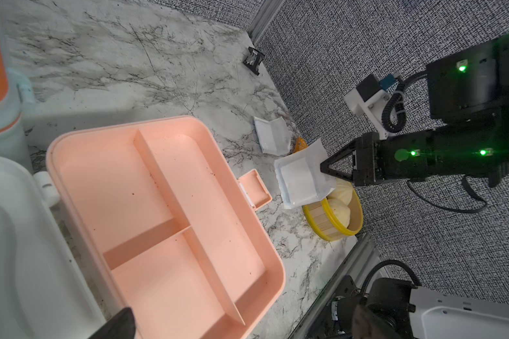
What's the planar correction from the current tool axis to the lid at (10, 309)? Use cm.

The sideways and vertical offset from the gripper's axis to the lid at (10, 309) is 14.7 cm to the left and 3.7 cm down.

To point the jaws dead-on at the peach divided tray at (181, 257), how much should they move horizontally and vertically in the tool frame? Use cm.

It's 5.4 cm to the left and 5.5 cm down in the gripper's frame.

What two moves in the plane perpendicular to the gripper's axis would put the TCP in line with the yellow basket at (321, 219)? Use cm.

To center the yellow basket at (321, 219) on the tool axis, the gripper moves 18.9 cm to the right and 18.4 cm down.

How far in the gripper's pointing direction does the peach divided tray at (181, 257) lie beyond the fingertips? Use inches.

3.8 in or so.

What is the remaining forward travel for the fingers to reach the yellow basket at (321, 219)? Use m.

About 0.356 m along the axis.

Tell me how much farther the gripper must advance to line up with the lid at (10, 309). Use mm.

Around 31 mm forward.

